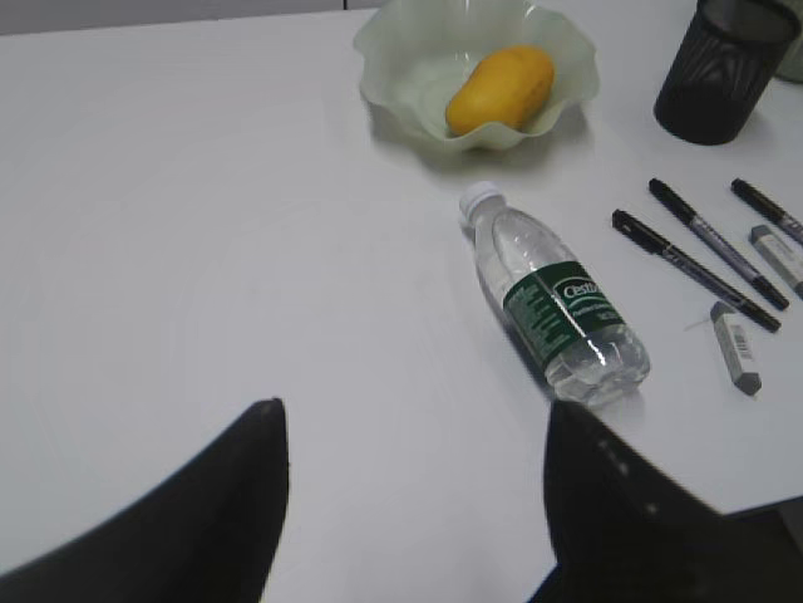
To move the pen at column 643, row 235 toward the middle of the image, do I slide it left or right? left
For someone looking through this camera's viewfinder, is the bottle at column 590, row 354 on their left or right? right
Which side edge, right or left, could the pen at column 643, row 235 reach with the shorter sideways trip? right
With y measured upward from the image's bottom edge, which of the yellow mango at column 508, row 87 or the pen at column 643, row 235 comes first when sorting by y descending? the yellow mango
